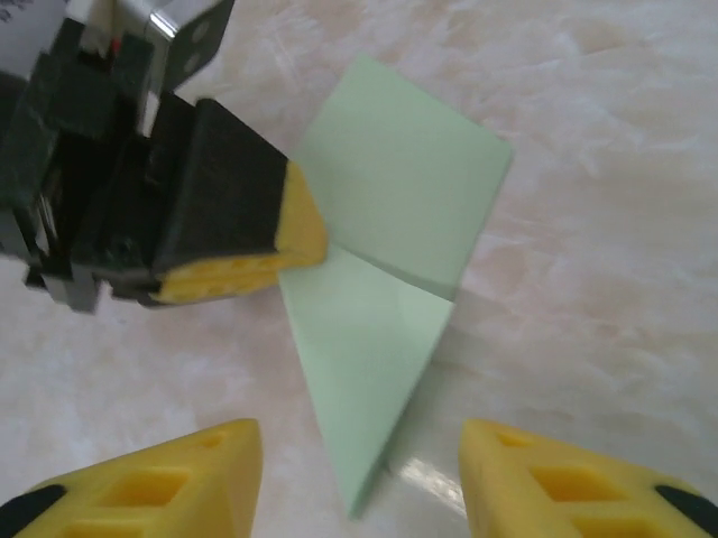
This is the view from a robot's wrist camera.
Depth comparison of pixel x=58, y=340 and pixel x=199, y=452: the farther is pixel x=58, y=340.
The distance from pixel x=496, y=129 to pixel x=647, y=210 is 8.9 cm.
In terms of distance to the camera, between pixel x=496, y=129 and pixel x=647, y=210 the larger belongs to pixel x=496, y=129.
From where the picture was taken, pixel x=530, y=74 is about 25.8 cm away.
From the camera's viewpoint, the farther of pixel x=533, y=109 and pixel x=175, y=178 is pixel x=533, y=109.
